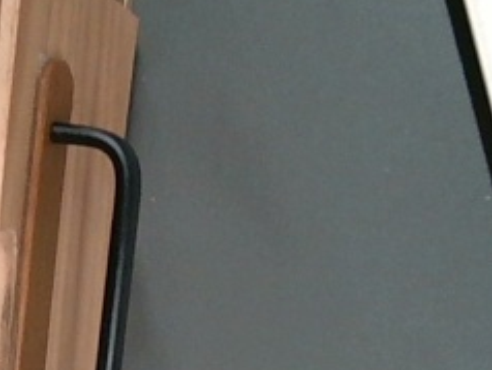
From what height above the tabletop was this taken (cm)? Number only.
40.0
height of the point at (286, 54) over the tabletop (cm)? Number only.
0.0
